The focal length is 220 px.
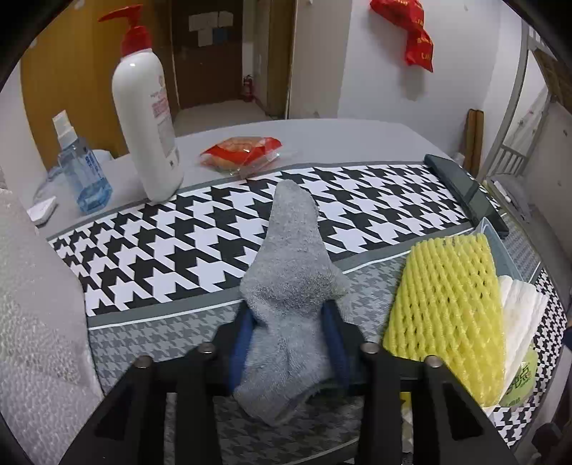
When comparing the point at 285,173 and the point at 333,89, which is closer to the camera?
the point at 285,173

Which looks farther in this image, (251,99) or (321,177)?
(251,99)

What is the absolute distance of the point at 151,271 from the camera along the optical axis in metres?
0.14

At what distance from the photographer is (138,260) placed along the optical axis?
147 millimetres

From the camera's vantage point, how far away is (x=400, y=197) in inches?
8.30

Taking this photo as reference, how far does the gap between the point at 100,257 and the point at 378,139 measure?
40.2 cm

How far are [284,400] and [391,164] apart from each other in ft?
0.94

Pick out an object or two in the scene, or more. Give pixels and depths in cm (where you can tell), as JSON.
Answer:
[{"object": "yellow foam net", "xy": [447, 315]}, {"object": "desk", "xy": [368, 200], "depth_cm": 20.1}, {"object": "grey sock", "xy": [291, 283], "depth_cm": 11.3}]

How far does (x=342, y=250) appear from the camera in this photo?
0.16m

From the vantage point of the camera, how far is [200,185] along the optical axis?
8.11 inches

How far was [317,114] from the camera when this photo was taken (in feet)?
4.17

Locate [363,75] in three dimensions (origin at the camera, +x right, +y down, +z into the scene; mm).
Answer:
(415, -947, 873)

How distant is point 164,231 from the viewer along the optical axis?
0.17 metres

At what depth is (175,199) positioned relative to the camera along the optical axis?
0.19 metres

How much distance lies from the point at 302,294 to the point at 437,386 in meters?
0.08

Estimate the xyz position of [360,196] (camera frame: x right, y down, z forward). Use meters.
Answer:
(0.071, -0.052, 0.205)

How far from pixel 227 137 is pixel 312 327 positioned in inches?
10.95

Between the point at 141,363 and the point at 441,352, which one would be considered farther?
the point at 441,352
